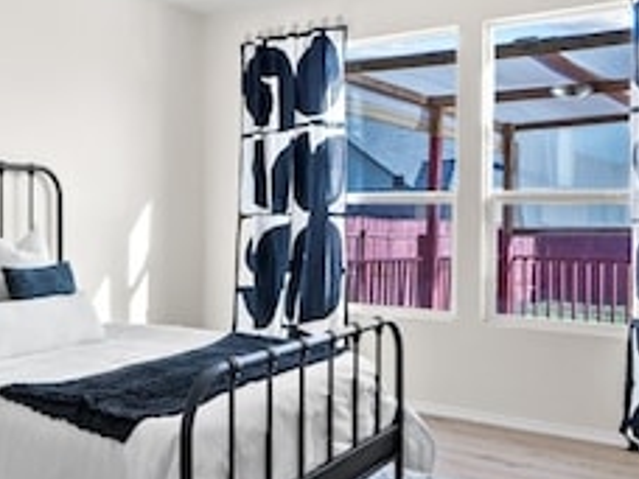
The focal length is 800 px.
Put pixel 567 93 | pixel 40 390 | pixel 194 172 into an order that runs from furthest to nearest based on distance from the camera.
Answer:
pixel 194 172, pixel 567 93, pixel 40 390

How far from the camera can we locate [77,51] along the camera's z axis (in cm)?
467

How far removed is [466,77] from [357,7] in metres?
0.87

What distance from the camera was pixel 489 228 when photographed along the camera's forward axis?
493 centimetres

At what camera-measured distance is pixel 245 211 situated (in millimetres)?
5495

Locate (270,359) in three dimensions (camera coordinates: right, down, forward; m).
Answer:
(-0.18, 0.40, 2.71)

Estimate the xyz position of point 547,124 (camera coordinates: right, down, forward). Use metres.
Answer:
(1.26, -0.67, 4.86)

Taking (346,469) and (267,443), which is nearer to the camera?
(267,443)

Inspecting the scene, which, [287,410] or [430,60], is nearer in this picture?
[287,410]

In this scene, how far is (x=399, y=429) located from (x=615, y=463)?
1.30 m

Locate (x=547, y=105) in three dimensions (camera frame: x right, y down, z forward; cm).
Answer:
(126, -78, 486)

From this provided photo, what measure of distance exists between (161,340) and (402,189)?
6.64ft

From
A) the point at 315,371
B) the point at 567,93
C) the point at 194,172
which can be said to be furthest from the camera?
the point at 194,172

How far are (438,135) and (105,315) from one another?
2350 mm

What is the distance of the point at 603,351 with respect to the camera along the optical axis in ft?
15.1

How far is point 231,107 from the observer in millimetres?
5695

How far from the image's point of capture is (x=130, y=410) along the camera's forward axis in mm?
2414

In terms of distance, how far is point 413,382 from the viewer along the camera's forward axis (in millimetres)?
5104

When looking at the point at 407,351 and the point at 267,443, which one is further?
the point at 407,351

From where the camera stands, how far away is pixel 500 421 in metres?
4.87

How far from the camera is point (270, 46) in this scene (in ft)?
17.7

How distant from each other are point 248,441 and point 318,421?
0.44 metres

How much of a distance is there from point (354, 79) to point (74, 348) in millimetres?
2737
